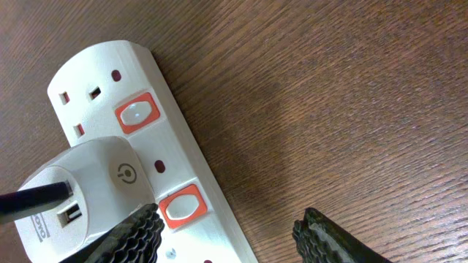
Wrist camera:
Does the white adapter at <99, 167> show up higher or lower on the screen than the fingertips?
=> In the photo, the white adapter at <99, 167> appears higher than the fingertips.
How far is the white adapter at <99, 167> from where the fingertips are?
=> The gap from the gripper tips to the white adapter at <99, 167> is around 5.6 cm.
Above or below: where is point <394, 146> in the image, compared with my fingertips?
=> In the image, point <394, 146> is above the fingertips.
